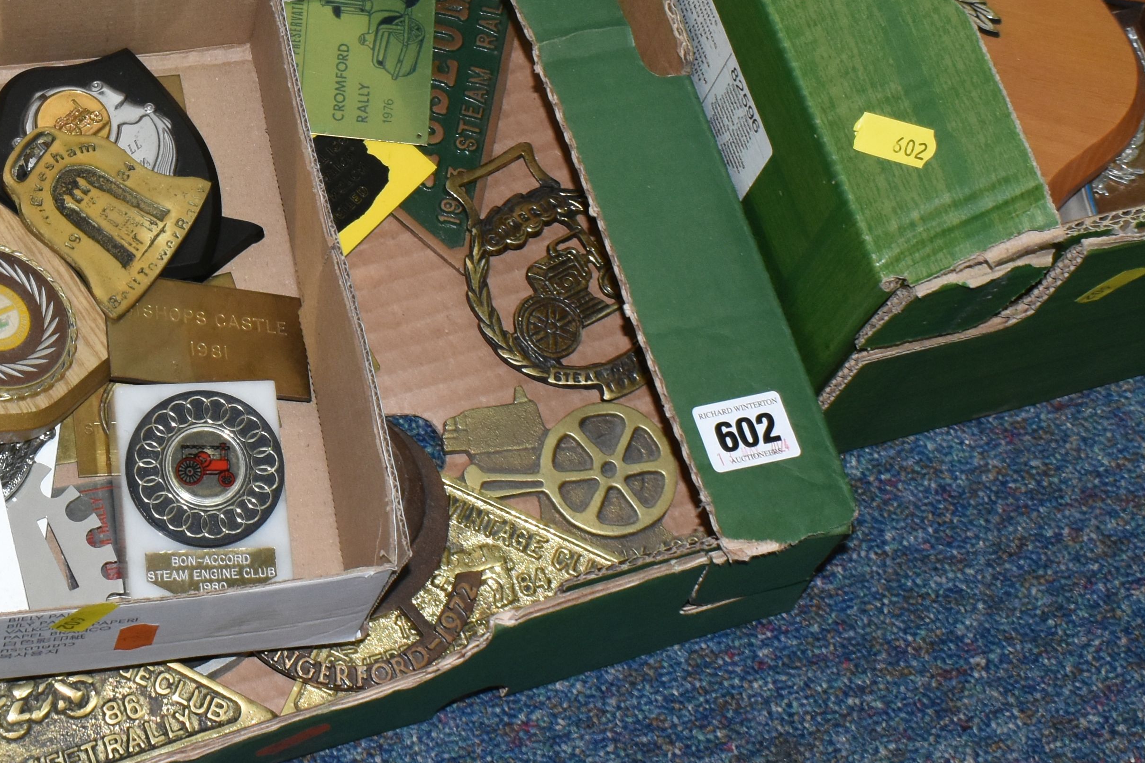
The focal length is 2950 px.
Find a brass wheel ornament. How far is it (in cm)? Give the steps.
Location: (544, 279)
Endpoints: (487, 160), (600, 396)
Apparent size = √((600 - 487)² + (396 - 160)²) = 262 px
True size ≈ 8.6 cm
Distance = focal length · true size / apparent size = 2950 · 8.6 / 262 = 96.8 cm
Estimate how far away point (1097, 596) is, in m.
1.002
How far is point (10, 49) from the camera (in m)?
0.944
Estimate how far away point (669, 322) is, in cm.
88.7
